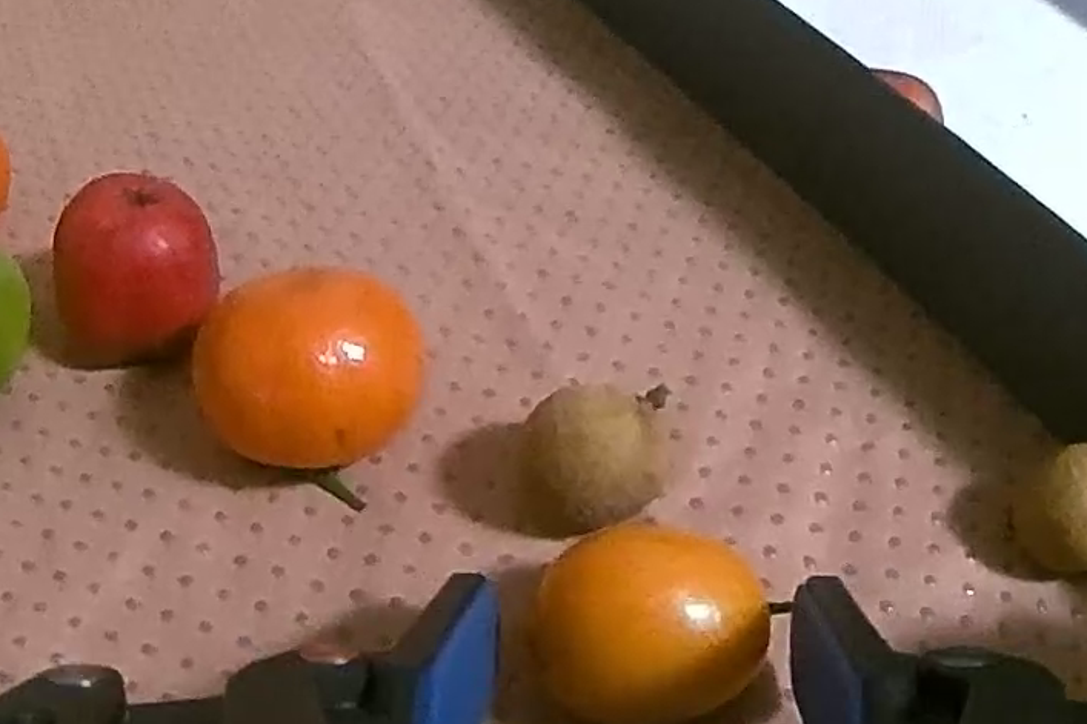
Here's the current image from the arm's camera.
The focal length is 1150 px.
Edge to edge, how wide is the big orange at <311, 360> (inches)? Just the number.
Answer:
1.5
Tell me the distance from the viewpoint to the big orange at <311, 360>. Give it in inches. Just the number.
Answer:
6.9
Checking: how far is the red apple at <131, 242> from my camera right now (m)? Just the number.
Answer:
0.193
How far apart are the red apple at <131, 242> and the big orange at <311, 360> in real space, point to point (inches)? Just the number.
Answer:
1.9
